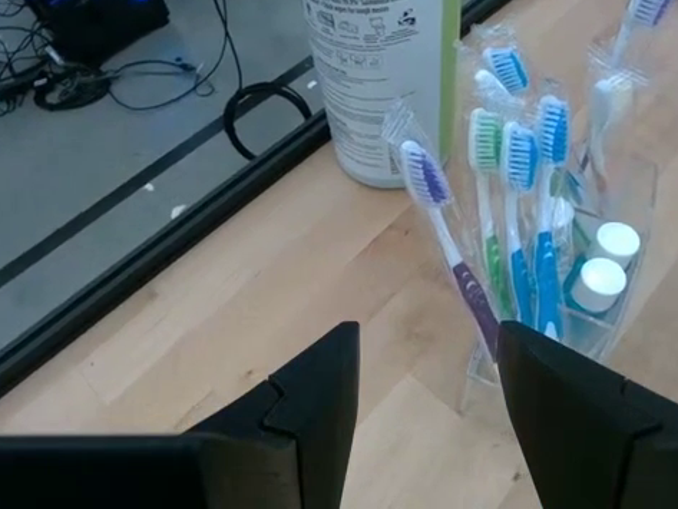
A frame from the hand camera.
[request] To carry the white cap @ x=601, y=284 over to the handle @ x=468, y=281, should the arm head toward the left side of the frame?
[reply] Yes
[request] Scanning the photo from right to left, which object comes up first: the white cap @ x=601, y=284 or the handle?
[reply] The white cap
